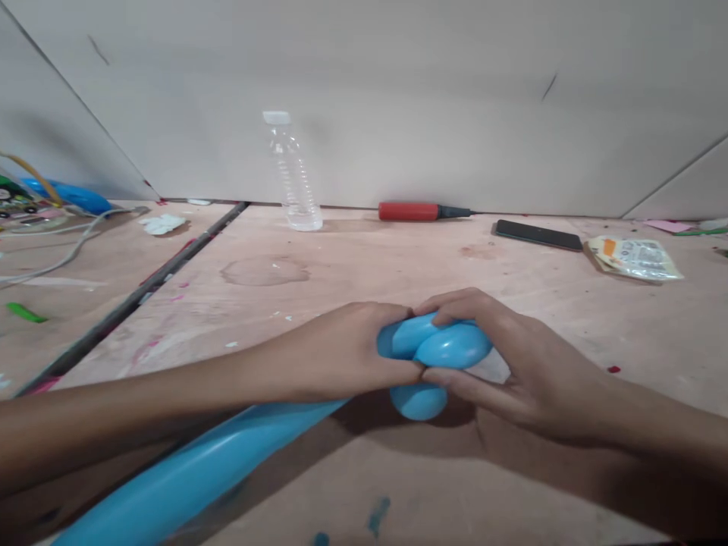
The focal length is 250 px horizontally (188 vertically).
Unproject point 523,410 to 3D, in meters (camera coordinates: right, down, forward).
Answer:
(0.093, 0.107, 0.136)

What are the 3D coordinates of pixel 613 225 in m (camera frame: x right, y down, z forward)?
(0.608, -0.156, 0.535)

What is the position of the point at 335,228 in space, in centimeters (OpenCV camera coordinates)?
(-5.5, -11.6, 48.2)

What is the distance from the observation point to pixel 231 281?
356 mm

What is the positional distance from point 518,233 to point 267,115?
1.627ft

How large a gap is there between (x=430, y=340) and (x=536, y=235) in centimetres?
46.8

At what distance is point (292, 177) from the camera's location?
392 millimetres

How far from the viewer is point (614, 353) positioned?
10.15 inches

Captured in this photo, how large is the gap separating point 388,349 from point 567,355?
0.115 metres

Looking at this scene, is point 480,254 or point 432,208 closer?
point 480,254

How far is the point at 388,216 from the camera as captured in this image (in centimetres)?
49.9

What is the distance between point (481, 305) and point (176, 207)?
634mm

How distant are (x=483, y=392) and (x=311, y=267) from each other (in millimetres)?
304

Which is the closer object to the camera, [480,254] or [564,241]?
[480,254]

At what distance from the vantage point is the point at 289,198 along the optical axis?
0.434 m

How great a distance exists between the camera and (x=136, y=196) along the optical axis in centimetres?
55.8

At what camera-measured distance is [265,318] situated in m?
0.302

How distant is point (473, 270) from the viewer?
375mm

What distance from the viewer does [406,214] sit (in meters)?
0.495

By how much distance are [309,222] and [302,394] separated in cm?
39.2
